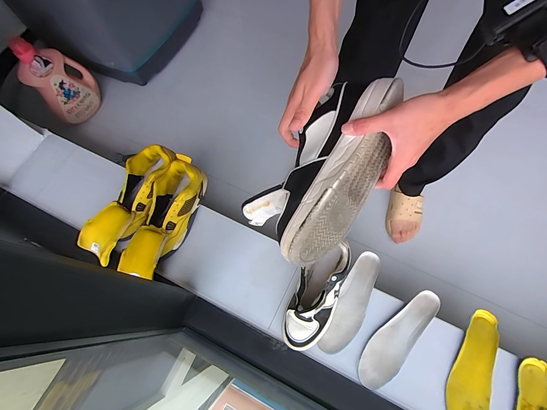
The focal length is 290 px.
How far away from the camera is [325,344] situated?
27.12 inches

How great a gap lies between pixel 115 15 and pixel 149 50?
0.176 m

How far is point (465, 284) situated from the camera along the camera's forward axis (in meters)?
1.329

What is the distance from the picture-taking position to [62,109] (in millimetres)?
1035

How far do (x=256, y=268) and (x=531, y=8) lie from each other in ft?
2.194

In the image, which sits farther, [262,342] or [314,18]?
[262,342]

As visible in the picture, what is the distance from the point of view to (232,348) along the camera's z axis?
670 mm

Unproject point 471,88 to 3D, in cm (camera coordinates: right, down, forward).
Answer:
(21.6, -12.7, 31.4)

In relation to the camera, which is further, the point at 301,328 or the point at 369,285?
the point at 369,285

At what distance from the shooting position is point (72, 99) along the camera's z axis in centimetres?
105.0

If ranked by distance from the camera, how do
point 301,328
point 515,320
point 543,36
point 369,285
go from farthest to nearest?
point 515,320 → point 369,285 → point 301,328 → point 543,36

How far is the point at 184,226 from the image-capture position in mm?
778

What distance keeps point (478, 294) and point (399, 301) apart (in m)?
0.803

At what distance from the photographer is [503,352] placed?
68.1 cm

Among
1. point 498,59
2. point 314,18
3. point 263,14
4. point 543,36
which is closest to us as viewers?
point 543,36

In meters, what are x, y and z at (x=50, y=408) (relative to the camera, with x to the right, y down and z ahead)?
(-1.305, 1.196, 1.686)

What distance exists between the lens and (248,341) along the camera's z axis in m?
0.685

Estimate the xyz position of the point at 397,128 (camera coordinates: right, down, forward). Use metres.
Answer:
(0.151, -0.093, 0.349)

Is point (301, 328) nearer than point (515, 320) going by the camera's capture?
Yes

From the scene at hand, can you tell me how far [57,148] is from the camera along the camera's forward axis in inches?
35.71

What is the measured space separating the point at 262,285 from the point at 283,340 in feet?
0.458

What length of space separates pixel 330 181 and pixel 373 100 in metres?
0.133

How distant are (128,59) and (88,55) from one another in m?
0.161
